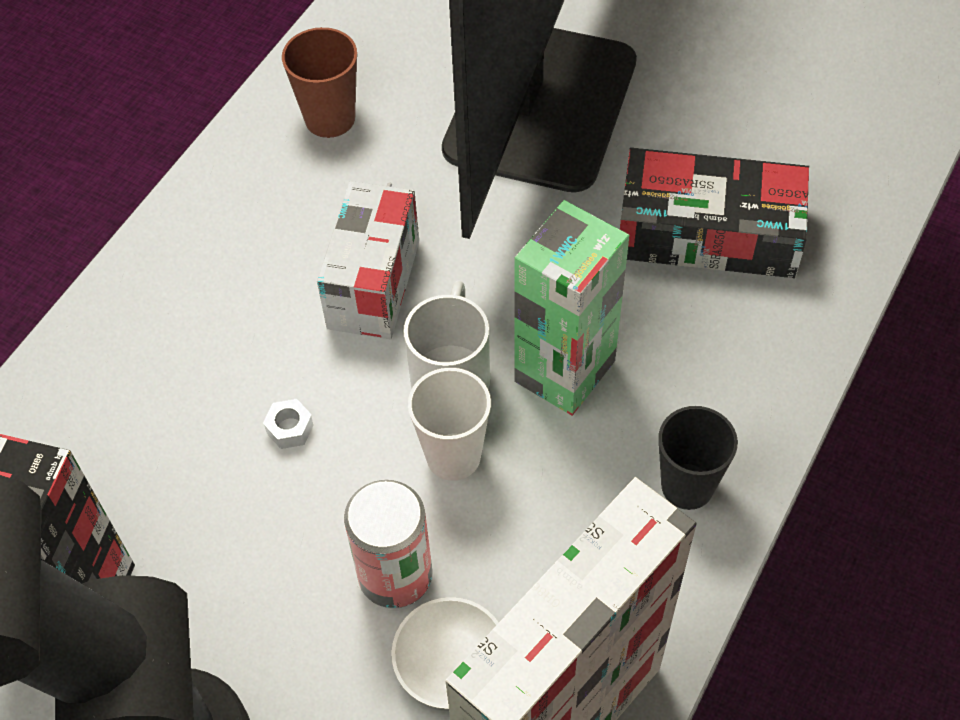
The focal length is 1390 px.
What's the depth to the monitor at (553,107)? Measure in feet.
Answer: Approx. 4.9 feet.
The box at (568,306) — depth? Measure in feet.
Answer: Approx. 3.8 feet.
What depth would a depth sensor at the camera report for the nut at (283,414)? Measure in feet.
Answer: Approx. 4.3 feet.
